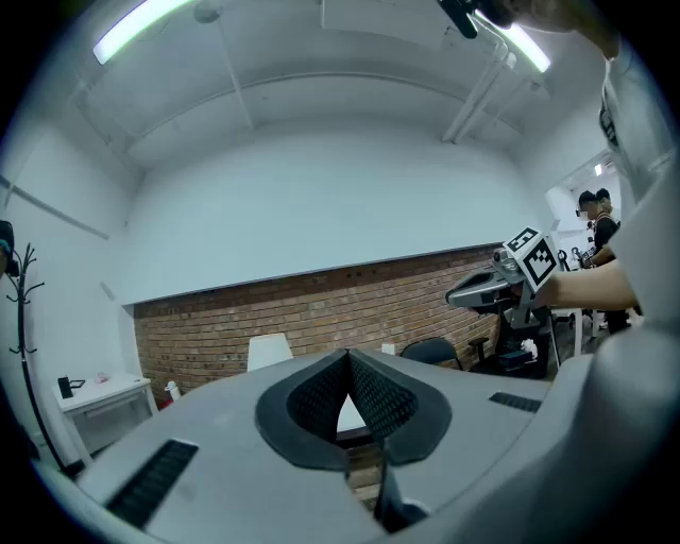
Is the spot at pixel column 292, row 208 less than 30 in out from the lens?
no

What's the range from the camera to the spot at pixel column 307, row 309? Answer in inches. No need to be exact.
43 in

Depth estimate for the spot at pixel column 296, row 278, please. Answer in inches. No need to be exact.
44 in

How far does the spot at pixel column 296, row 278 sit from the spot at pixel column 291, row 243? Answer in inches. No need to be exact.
10 in

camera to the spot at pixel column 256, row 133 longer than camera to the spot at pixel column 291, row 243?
yes

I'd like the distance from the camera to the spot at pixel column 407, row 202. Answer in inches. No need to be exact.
46 in

